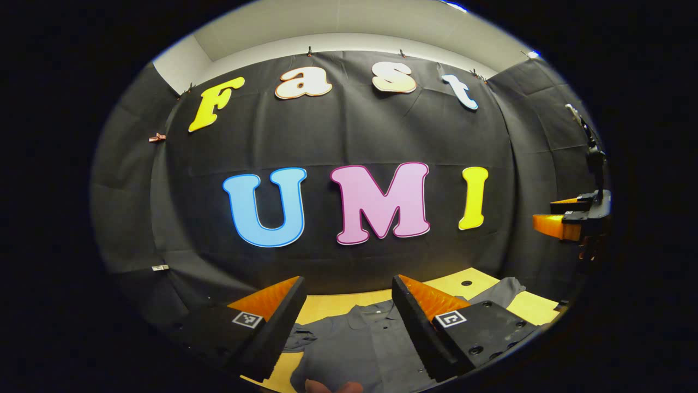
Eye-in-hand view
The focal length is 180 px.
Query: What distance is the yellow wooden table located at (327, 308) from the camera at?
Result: 58.9 cm.
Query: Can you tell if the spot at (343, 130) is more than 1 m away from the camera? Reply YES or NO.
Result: NO.
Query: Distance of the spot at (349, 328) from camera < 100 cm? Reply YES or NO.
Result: YES.
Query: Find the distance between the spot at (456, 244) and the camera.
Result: 65.3 cm.
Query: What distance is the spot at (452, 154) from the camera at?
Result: 59.1 cm.
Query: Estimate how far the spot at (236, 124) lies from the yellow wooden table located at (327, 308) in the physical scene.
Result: 92.7 cm.
